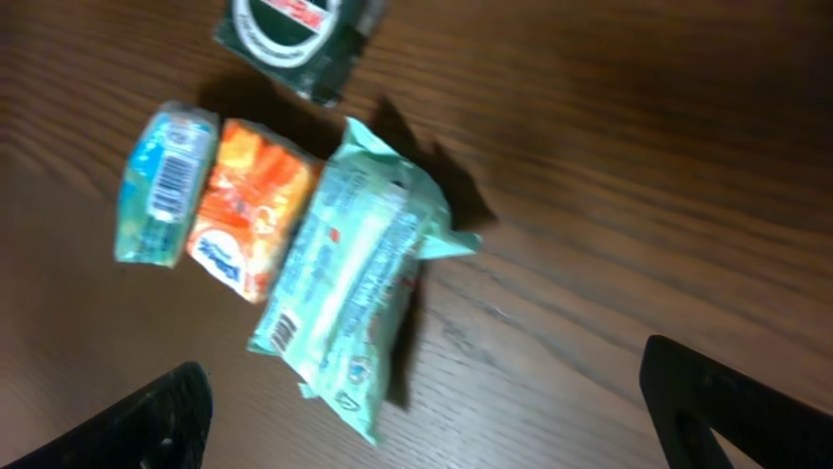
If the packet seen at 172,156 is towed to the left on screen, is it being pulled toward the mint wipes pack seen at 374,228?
no

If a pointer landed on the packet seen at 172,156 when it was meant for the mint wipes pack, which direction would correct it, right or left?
right

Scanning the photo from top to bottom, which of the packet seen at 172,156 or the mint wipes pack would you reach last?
the mint wipes pack

